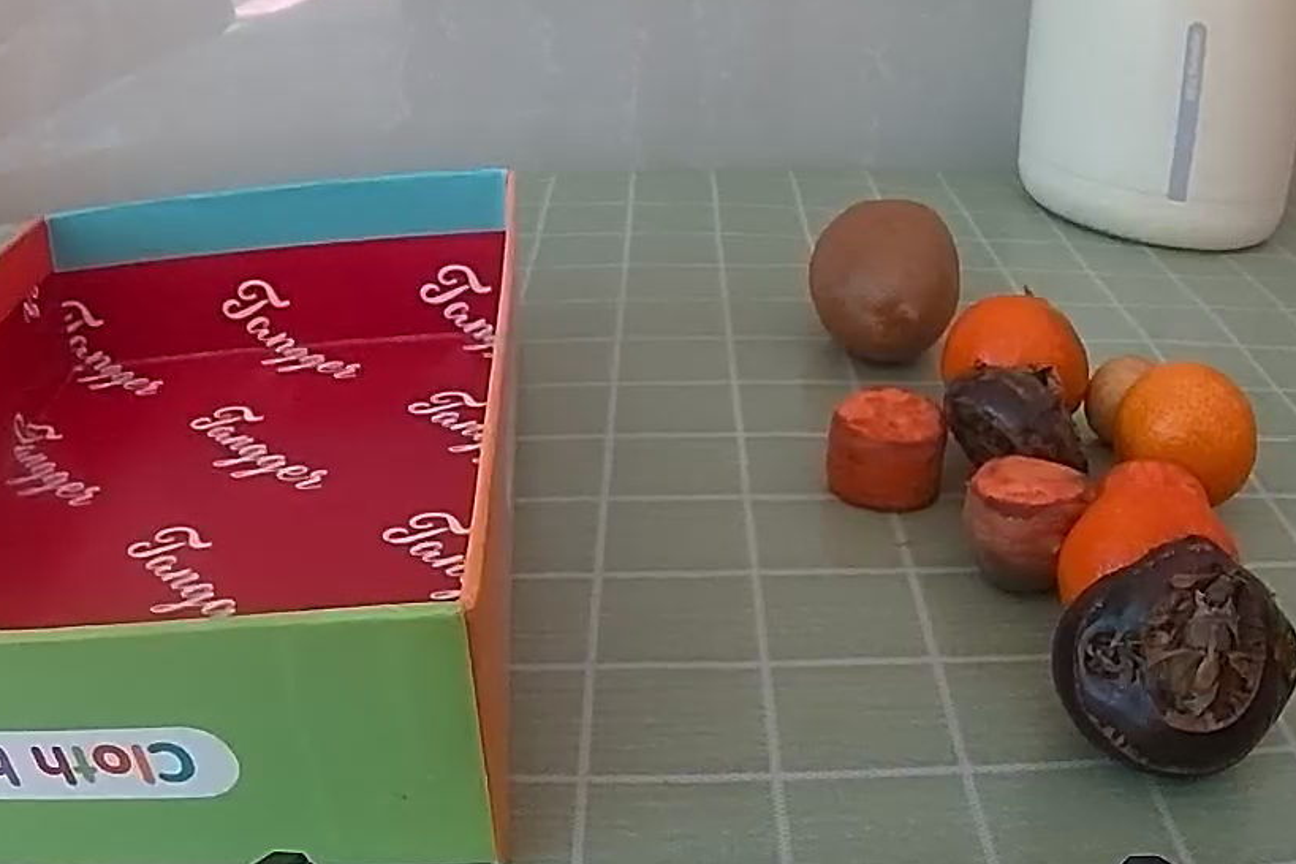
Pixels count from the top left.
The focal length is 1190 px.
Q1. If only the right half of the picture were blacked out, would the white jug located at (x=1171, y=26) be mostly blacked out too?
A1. yes

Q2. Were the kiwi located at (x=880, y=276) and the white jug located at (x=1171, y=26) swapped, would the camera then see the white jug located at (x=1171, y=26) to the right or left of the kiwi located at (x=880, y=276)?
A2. left

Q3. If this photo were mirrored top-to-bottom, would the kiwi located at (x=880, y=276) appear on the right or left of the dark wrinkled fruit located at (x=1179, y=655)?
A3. left

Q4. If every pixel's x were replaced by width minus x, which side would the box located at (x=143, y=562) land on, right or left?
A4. right

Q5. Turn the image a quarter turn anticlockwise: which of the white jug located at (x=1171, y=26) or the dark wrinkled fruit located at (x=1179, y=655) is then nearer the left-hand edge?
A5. the white jug

